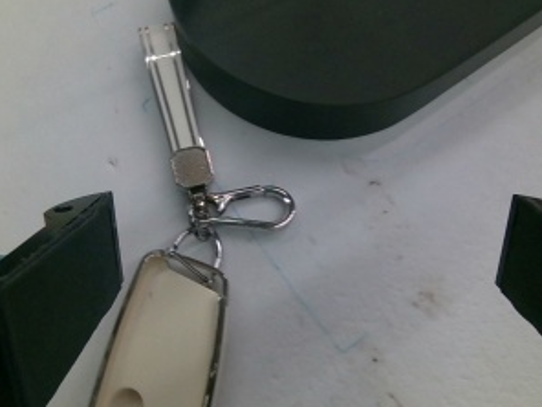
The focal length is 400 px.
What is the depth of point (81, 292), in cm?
7.7
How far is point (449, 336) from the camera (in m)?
0.160
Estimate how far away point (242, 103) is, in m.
0.181
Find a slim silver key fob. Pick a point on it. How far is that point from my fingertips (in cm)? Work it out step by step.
Where the fingertips would meet: pixel (305, 209), depth: about 11.2 cm
Slim silver key fob: pixel (160, 373), depth: about 13.6 cm
Forward = object depth - fingertip depth = 13.6 - 11.2 = 2.4 cm
Right of the fingertips: about -4.8 cm
Down from the fingertips: about 5.8 cm
Total distance = sqrt(forward^2 + right^2 + down^2) = sqrt(2.4^2 + (-4.8)^2 + 5.8^2) = 7.9 cm
